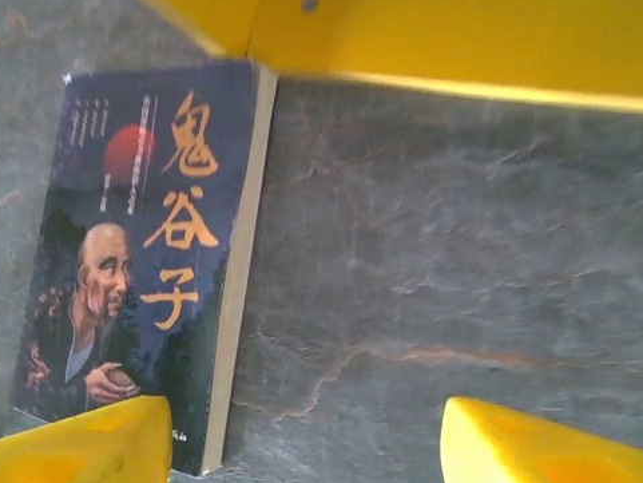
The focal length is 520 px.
The distance between the camera and the surface at (20, 462) comes out to 69 mm.
The range from the camera to the surface at (194, 7) is 236 mm.
Of the surface at (126, 309) and the surface at (384, 324), the one sitting further away is the surface at (126, 309).
The z-distance from the camera to the surface at (270, 36) is 273 mm.
From the look of it, the surface at (358, 244) is 255 mm from the camera.
Measured from the camera, the surface at (254, 138) is 264 mm away.
The surface at (358, 244) lies at a distance from the surface at (384, 324) of about 40 mm.
